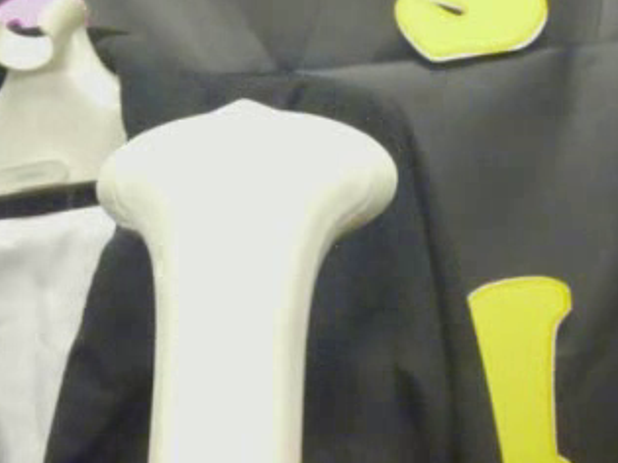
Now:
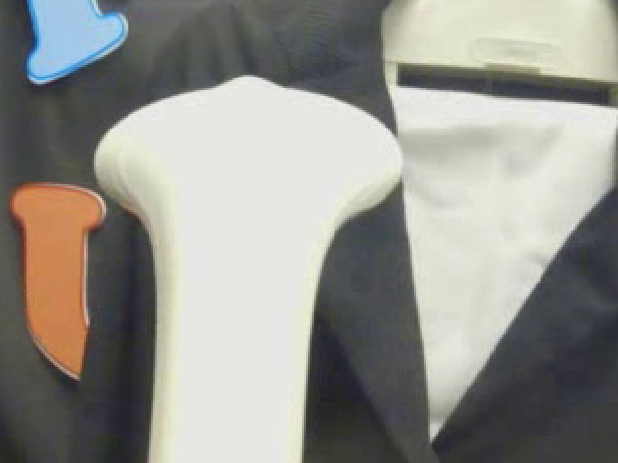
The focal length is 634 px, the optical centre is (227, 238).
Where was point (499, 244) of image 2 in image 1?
[40, 349]
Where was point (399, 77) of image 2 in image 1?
out of view
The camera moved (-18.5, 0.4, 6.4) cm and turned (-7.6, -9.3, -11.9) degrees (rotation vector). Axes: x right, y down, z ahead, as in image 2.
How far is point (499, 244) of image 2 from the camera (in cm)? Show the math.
Same point in image 1: (40, 349)
Lens distortion: too large to triangulate
Depth by eye ≈ 27.7 cm
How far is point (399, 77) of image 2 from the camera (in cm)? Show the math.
Same point in image 1: out of view, so can't triangulate
Depth by eye ≈ 31.2 cm
